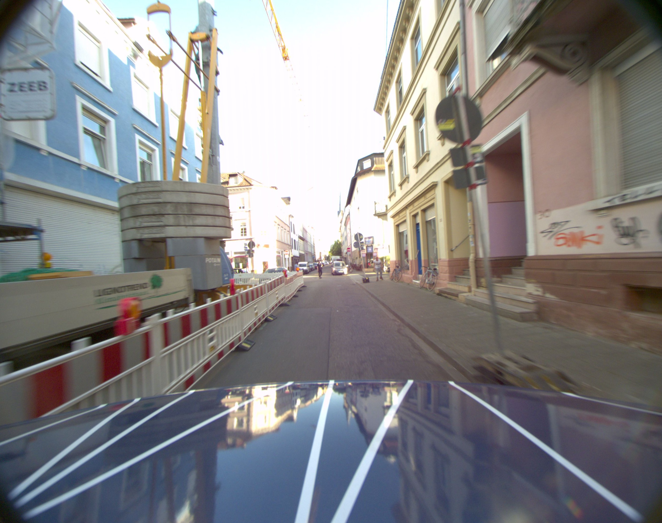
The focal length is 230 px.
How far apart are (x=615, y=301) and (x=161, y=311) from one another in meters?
6.51

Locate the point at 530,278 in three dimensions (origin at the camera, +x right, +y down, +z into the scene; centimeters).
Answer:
(392, 28, 460)

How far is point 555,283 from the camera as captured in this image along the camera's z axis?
404 centimetres

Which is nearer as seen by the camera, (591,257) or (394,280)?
(591,257)

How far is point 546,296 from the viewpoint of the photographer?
13.9 feet

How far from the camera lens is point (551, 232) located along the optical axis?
415 centimetres

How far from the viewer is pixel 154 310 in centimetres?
339

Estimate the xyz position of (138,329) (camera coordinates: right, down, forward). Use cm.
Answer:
(-264, 89, 316)

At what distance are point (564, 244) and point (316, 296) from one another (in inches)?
354

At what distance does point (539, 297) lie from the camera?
173 inches

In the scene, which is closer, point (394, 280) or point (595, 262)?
point (595, 262)

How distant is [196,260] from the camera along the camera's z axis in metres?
6.28

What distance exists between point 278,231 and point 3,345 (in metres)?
33.2

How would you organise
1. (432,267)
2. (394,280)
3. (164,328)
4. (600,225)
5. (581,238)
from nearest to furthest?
(164,328) → (600,225) → (581,238) → (432,267) → (394,280)

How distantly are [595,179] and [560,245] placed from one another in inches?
43.5

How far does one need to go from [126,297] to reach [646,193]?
6807mm

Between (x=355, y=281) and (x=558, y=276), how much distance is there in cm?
1502

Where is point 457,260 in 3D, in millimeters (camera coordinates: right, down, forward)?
(4235, -114, 7899)

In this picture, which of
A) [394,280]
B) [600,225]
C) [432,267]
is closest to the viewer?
[600,225]

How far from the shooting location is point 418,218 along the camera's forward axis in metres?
10.6

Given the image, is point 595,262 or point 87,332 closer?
point 87,332

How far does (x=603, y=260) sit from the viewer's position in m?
3.36

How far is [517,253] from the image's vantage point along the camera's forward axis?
5.97m
